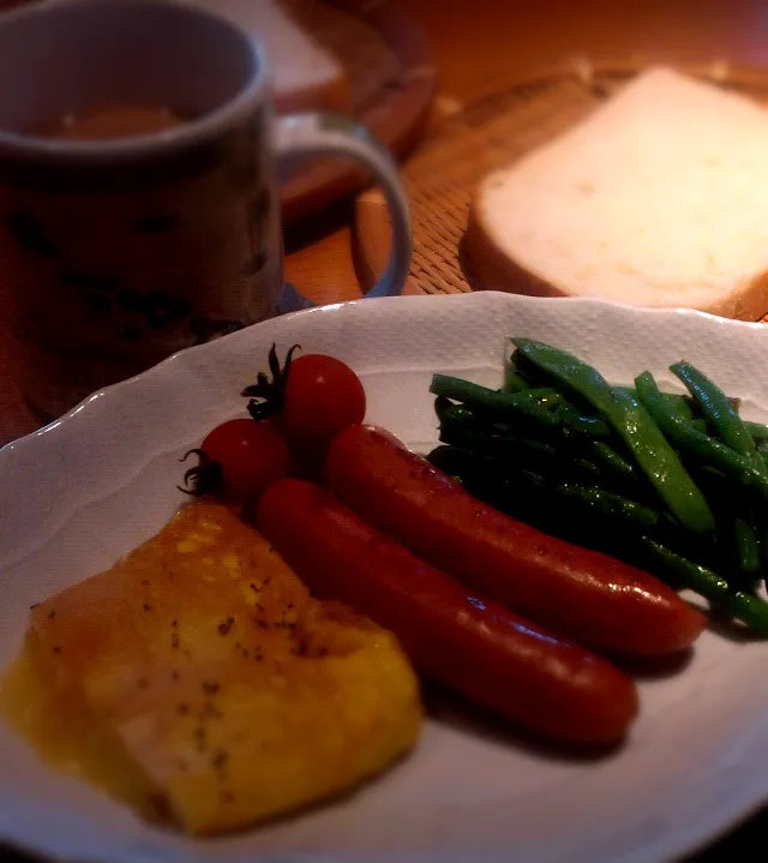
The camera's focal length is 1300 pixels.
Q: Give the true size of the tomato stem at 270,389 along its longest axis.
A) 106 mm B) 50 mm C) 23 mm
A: C
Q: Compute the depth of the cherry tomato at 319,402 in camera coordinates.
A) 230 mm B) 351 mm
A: B
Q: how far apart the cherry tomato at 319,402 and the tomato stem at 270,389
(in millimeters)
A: 15 mm
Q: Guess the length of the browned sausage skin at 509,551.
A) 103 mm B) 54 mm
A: A
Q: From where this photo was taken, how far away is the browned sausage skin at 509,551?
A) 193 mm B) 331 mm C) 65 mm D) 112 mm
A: B
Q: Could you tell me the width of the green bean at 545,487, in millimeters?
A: 9 mm
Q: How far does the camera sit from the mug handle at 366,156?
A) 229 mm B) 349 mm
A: B
